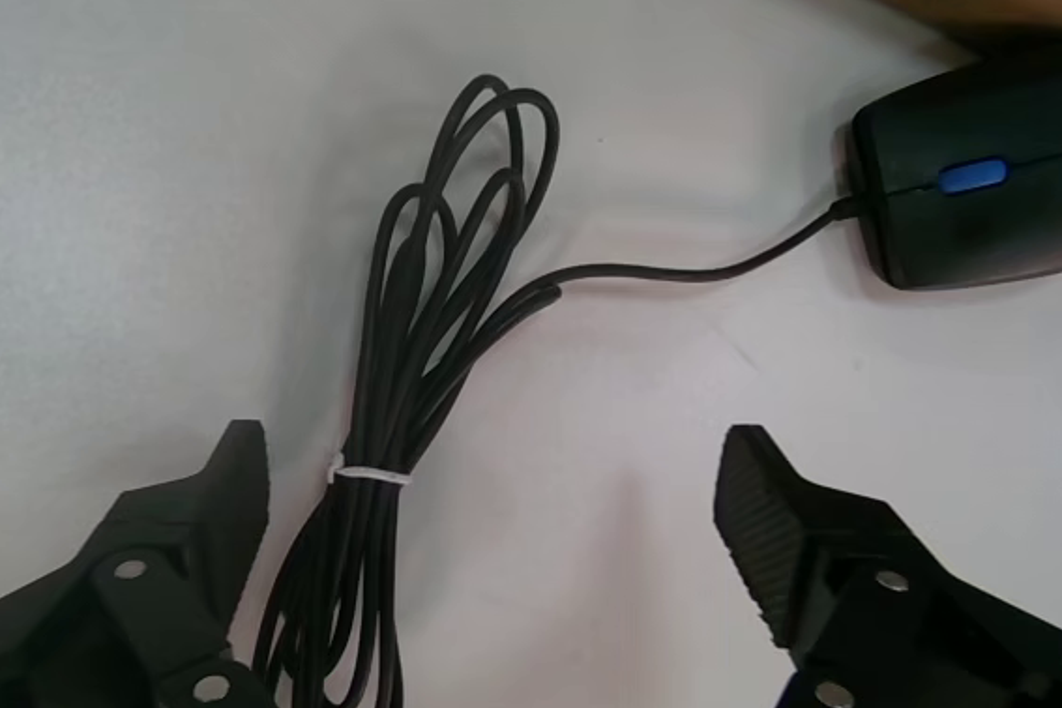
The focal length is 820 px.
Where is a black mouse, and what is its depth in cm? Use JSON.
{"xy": [1006, 165], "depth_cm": 20.1}
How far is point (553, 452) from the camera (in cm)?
18.6
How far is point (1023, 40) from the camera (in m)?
0.22
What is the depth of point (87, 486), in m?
0.16
